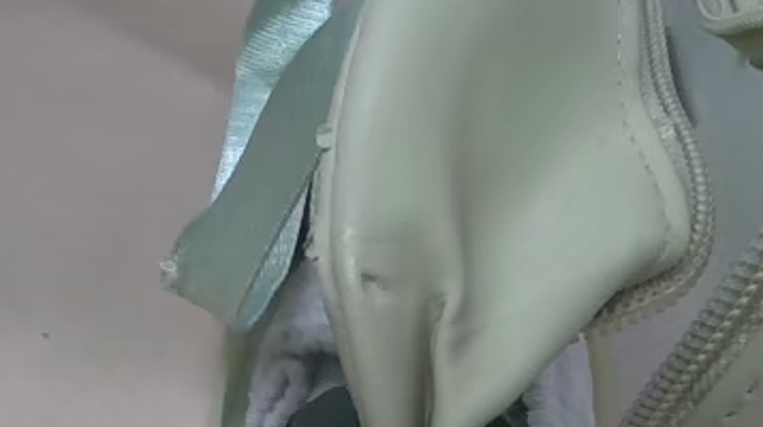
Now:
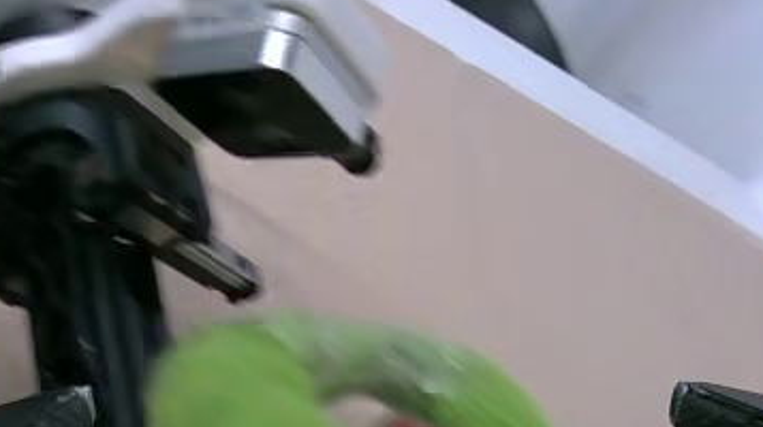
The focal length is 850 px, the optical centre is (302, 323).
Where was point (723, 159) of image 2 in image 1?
out of view
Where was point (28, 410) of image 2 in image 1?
on the gripper
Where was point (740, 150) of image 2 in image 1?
out of view
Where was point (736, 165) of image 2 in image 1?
out of view
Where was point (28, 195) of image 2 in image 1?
out of view
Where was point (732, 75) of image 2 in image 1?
out of view
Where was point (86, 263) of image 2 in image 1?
out of view
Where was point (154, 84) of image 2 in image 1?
out of view
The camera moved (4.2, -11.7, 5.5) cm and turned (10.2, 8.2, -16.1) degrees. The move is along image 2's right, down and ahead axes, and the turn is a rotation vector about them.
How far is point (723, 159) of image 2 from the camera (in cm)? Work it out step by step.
Match in image 1: out of view, so can't triangulate
Depth ~ 86.2 cm
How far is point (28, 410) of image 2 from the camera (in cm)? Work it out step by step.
Match in image 1: it moves with the camera, so can't triangulate
Depth ~ 8.9 cm
